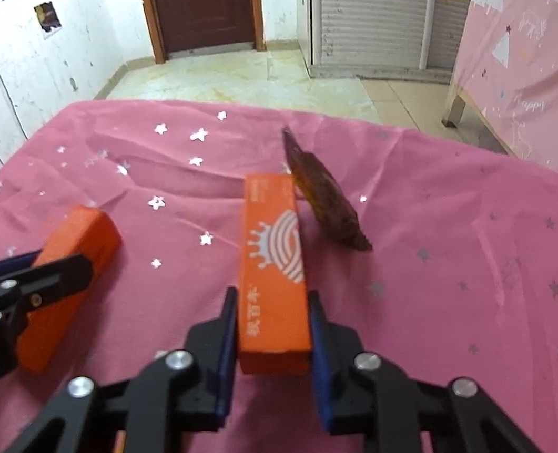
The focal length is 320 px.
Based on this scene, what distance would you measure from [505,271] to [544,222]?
0.061 meters

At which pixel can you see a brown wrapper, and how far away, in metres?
(326,192), 0.144 metres

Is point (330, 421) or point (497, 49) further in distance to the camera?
point (497, 49)

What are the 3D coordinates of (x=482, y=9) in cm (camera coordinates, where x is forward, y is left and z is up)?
(98.1, -90.9, 95.8)

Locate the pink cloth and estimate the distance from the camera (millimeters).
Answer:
[476, 313], 130 millimeters

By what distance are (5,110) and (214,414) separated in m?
1.667

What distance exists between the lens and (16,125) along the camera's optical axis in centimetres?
111.3

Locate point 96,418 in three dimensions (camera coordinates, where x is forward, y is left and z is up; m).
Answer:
(0.057, 0.042, -0.045)

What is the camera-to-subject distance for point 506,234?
0.157 metres

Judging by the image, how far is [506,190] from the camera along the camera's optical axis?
177 millimetres

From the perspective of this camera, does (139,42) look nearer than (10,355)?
No

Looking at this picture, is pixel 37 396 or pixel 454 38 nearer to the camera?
pixel 37 396

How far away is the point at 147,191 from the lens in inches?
7.56

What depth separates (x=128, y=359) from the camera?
124 mm

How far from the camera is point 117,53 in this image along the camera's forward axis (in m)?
2.119

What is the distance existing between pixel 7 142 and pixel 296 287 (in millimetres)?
1620

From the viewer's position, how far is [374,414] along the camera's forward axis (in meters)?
0.062

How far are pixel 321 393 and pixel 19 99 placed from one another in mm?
1764

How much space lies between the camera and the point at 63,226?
0.480ft
